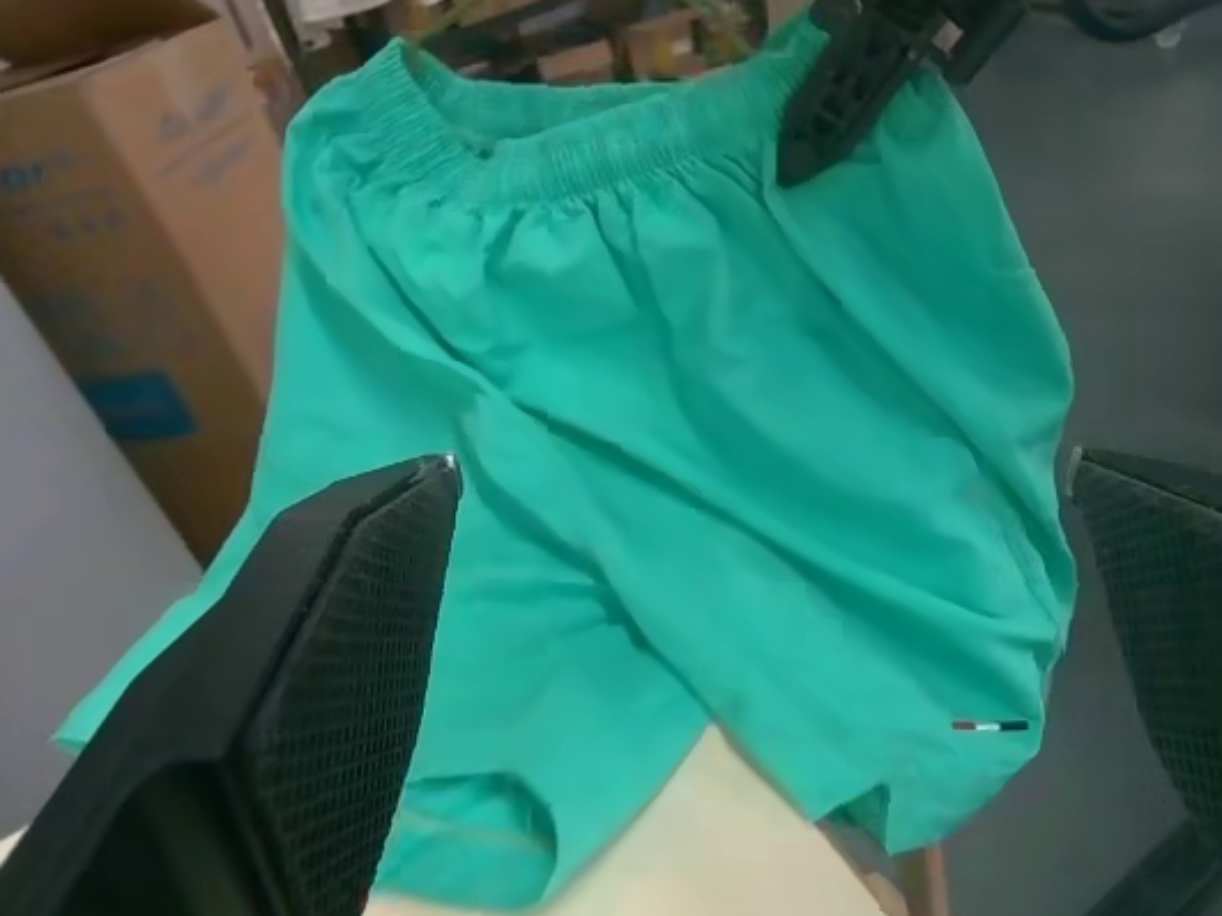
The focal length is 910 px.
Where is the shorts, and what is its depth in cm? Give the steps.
Pixel: (696, 424)
Endpoints: (277, 333), (1066, 635)
Size in pixels = √((1066 − 277)² + (635 − 333)²) = 845 px
Actual size ≈ 34.8 cm
Depth = focal length × actual size ÷ size in pixels = 910 × 34.8 ÷ 845 = 37.5 cm
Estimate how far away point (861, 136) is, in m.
0.333
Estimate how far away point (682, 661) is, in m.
0.330
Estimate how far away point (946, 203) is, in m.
0.338
